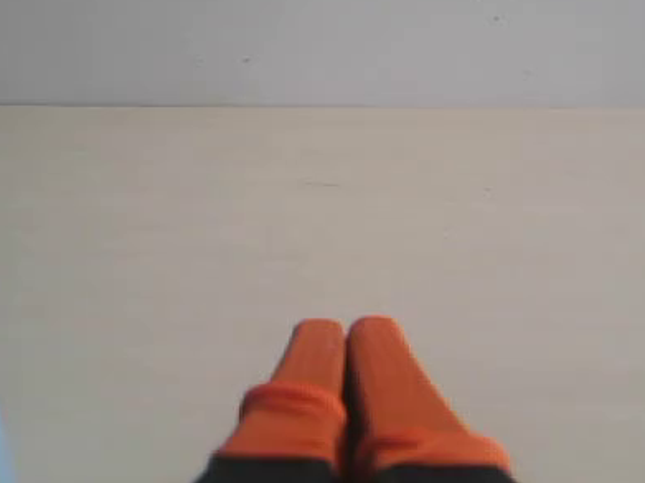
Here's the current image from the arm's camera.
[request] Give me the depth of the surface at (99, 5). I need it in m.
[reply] Somewhere near 0.663 m.
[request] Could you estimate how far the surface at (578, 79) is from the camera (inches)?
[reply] Depth: 26.5 in.
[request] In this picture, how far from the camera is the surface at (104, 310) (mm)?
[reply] Somewhere near 472 mm.
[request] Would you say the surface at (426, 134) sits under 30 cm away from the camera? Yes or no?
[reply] no
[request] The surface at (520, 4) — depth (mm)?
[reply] I'd estimate 638 mm.
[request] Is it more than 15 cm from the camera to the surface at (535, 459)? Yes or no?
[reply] yes
